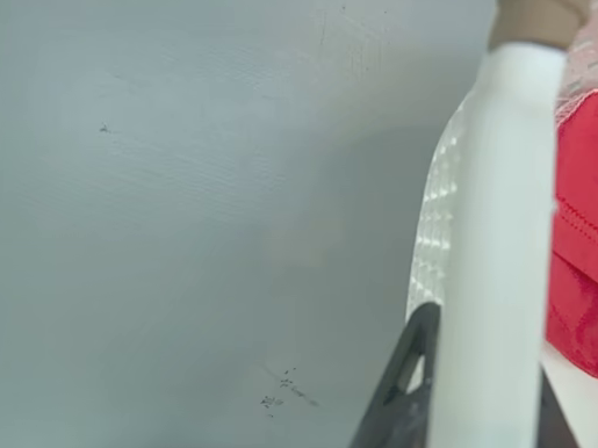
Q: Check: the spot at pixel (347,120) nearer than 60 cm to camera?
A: Yes
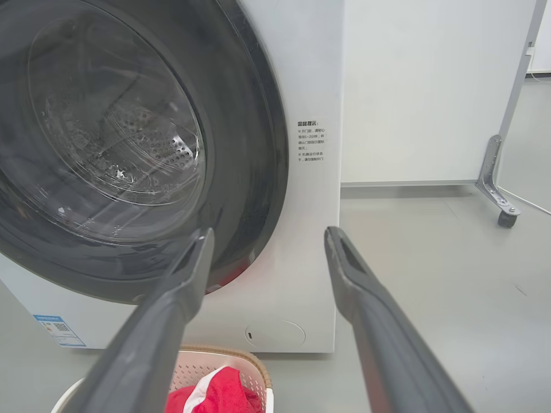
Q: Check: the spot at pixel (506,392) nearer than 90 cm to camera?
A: Yes
